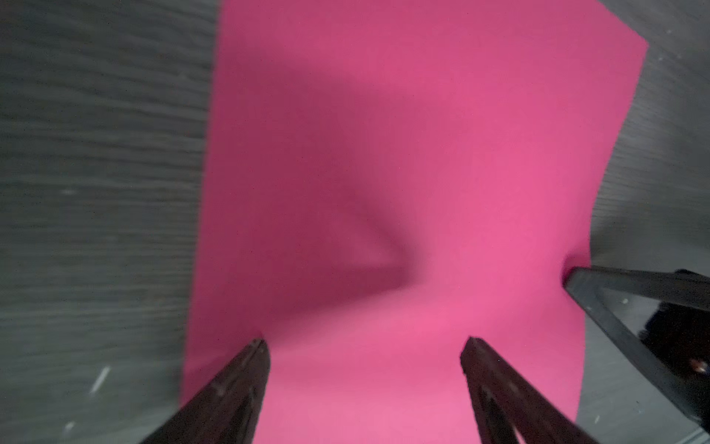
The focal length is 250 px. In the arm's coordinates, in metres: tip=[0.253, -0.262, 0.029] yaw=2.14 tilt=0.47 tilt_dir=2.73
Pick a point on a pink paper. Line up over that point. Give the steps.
Pink paper: at (415, 128)
Where the gripper would land: (348, 331)
Error right in the image: about 0.027 m
Error up in the image: about 0.080 m
Image right, in the arm's axes = (cos(yaw), sin(yaw)) = (cos(2.14), sin(2.14)) = (-0.539, 0.842)
Image up, in the arm's axes = (-sin(yaw), cos(yaw)) = (-0.842, -0.539)
Move = error right * image right + error up * image up = 0.027 * (-0.539, 0.842) + 0.080 * (-0.842, -0.539) = (-0.082, -0.020) m
New position = tip + move = (0.253, -0.262) + (-0.082, -0.020) = (0.171, -0.282) m
Distance to move = sqrt((-0.082)^2 + (-0.020)^2) = 0.084 m
Lined up to begin with (within 0.02 m)? 0.084 >= 0.02, so no
